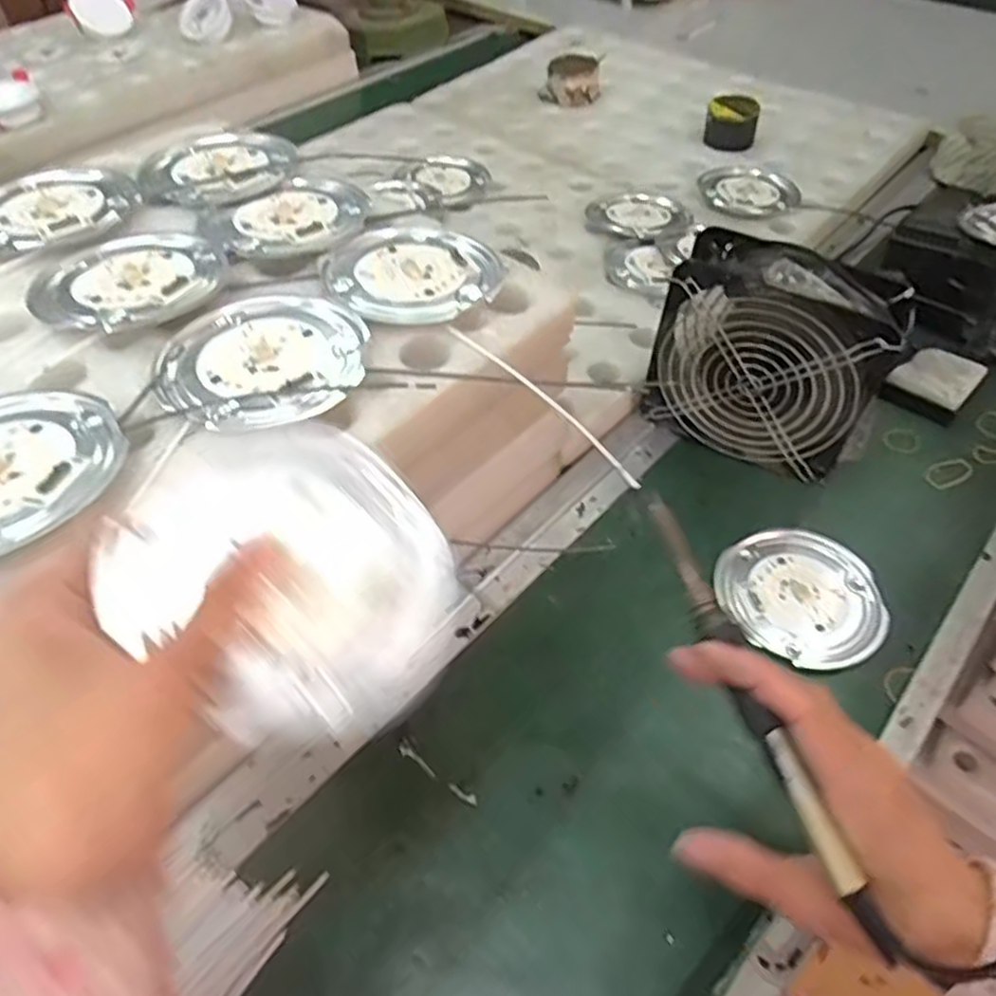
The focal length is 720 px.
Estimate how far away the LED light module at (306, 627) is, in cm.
24.6
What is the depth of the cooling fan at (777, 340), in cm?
51.4
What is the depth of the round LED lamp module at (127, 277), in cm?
40.5
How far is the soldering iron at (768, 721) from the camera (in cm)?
30.6
